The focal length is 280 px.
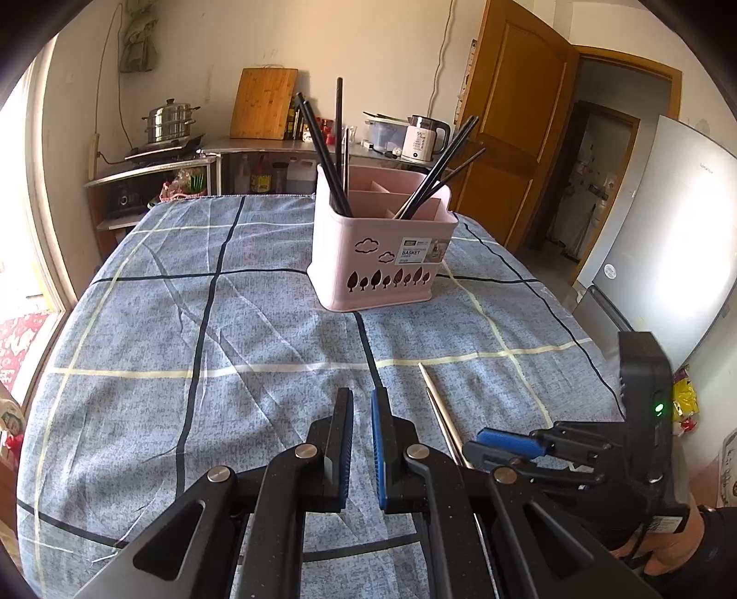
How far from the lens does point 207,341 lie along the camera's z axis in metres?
0.243

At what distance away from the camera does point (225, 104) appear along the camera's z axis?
107.4 centimetres

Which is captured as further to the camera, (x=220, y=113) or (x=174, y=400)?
(x=220, y=113)

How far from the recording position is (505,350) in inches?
12.26

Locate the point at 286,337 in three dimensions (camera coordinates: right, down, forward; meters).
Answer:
(-0.076, 0.014, 0.266)

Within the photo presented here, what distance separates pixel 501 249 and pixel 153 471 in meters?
0.681

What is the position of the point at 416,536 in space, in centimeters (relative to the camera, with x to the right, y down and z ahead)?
(3.6, 14.8, 15.3)

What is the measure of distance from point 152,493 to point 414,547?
0.617 feet

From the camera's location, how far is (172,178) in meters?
1.002

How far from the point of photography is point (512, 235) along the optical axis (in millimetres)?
1737

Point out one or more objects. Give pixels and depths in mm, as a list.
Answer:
- basket (382, 258): 292 mm

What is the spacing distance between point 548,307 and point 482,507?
0.451m

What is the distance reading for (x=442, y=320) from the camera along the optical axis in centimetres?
33.3

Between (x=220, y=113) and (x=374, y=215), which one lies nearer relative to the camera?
(x=374, y=215)

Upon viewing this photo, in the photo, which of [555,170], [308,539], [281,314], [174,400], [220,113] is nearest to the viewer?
[308,539]

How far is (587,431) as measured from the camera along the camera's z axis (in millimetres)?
159

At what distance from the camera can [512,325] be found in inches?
13.72

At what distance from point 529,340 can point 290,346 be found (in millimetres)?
299
